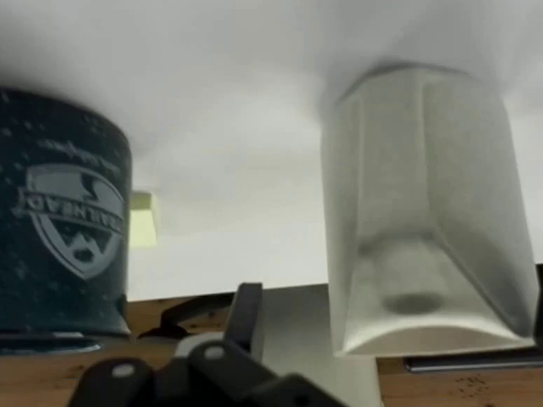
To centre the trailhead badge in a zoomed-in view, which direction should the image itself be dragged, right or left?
Right.
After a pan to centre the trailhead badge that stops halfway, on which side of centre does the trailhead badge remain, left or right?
Left.
